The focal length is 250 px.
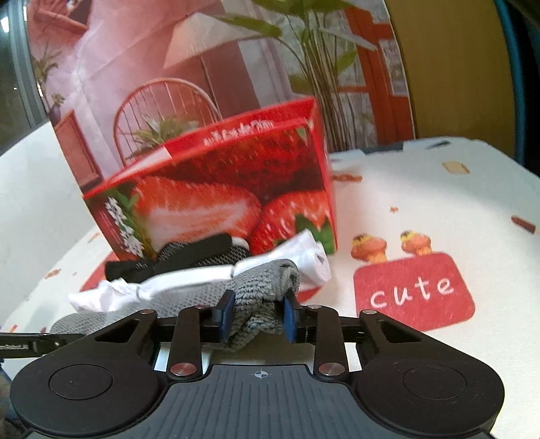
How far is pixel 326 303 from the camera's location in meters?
0.196

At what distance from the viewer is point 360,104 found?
0.539 meters

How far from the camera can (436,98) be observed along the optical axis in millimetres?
440

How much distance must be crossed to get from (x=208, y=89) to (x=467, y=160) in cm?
63.6

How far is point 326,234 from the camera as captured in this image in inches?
9.13

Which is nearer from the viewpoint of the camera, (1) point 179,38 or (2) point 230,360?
(2) point 230,360

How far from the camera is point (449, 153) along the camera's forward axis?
13.66 inches

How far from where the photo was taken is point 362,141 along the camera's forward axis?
0.593 metres

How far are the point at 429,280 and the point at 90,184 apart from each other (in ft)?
3.721

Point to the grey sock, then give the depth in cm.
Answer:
[260, 284], 13.7 cm

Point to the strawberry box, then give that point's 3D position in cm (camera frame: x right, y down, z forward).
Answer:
(218, 189), at (-3.8, -4.2, 22.7)

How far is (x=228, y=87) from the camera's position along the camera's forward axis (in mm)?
589

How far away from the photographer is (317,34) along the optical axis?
0.457 m

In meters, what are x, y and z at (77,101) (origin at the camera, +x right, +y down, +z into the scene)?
(-0.686, -0.502, 0.662)

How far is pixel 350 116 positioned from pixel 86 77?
88.3 centimetres

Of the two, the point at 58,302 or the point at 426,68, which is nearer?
the point at 58,302

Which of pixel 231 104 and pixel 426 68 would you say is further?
pixel 231 104

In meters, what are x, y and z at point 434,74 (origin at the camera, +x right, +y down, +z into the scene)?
(0.419, -0.387, 0.404)

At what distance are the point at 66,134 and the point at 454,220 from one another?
3.968 ft
